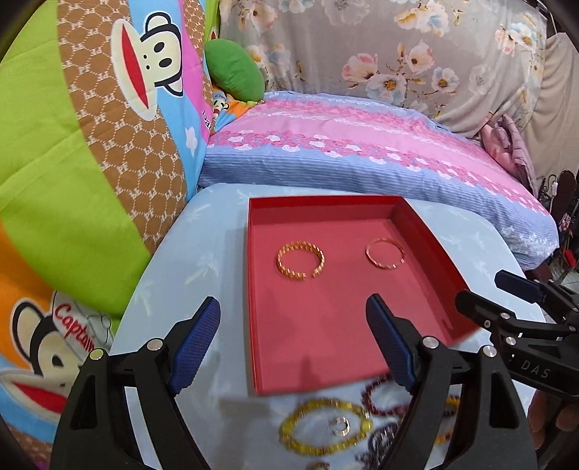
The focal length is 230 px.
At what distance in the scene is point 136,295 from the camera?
22.7cm

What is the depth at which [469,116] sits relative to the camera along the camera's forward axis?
821 mm

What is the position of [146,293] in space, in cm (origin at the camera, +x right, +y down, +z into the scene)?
(-17.4, 7.2, 23.2)

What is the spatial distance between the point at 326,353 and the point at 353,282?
9.7 cm

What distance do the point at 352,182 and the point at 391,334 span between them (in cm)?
40.8

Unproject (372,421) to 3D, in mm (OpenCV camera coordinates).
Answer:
(75, 168, 144)

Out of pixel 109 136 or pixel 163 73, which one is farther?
pixel 163 73

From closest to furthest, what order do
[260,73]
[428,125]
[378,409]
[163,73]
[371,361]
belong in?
[378,409]
[371,361]
[163,73]
[260,73]
[428,125]

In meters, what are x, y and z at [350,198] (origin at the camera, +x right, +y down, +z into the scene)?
(0.089, -0.053, 0.323)

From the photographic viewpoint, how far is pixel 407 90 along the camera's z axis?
0.89 meters

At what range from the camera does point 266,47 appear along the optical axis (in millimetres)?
807

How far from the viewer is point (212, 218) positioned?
0.34 metres

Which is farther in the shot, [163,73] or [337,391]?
[163,73]

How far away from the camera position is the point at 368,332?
0.21 meters

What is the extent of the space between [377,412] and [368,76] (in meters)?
1.24

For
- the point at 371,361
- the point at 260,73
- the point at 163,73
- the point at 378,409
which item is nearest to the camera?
the point at 378,409

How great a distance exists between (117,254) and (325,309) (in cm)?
25.6

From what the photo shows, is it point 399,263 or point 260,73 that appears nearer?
point 399,263

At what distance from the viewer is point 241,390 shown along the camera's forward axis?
16.9 cm

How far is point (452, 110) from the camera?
33.91 inches

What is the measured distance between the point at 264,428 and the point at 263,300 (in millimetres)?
137

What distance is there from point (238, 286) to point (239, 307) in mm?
29

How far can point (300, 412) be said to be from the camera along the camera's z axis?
0.510 feet
